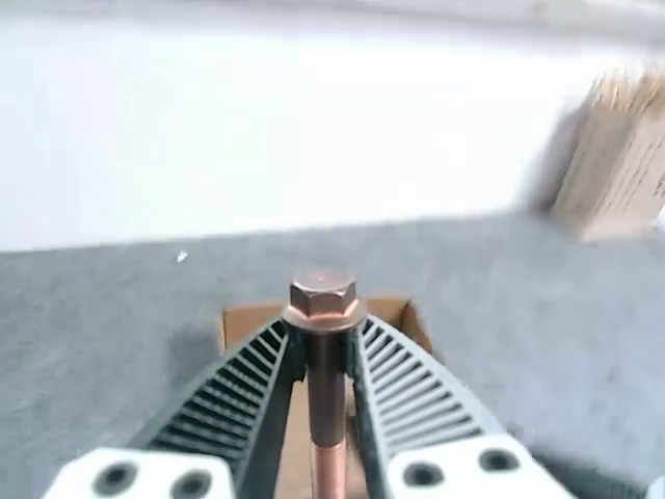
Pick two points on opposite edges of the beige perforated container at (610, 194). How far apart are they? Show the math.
Real span ≈ 19.9 cm
Edges: (607, 79), (607, 236)
Span in the image = 236 - 79 = 157 px
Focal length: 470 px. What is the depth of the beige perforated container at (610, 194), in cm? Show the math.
Distance from the camera = focal length × real span / span in the image = 470 × 19.9 / 157 = 59.6 cm
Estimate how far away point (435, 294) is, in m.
0.477
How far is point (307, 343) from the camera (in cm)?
12.4
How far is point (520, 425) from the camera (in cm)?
36.4
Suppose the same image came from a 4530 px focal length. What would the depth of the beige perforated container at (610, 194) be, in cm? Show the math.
Distance from the camera = focal length × real span / span in the image = 4530 × 19.9 / 157 = 574.2 cm
